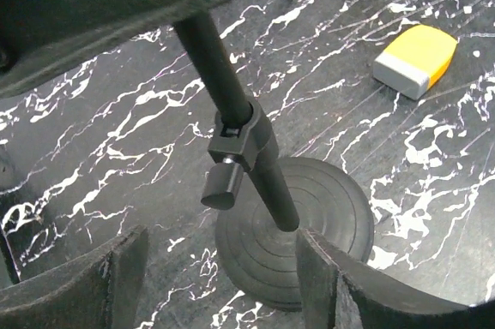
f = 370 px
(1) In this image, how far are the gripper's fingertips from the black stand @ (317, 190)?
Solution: 14.7 cm
